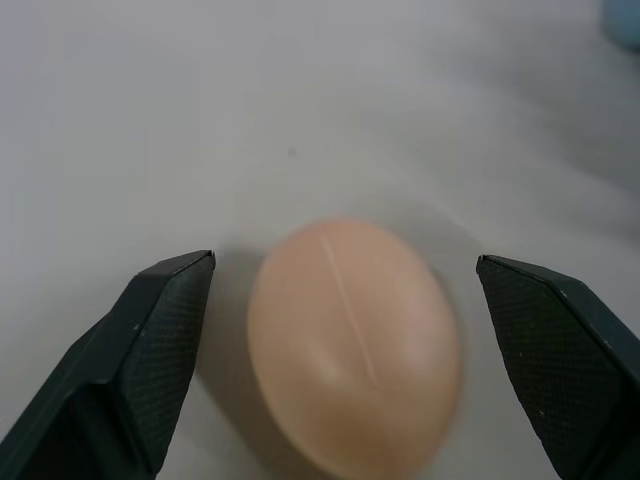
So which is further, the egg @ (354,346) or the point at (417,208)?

The point at (417,208).

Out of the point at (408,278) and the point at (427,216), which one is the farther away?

The point at (427,216).

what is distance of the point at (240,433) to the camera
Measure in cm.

8.4 cm.

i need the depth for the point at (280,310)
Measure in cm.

8.3 cm.

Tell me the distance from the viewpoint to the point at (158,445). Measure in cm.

6.6 cm.

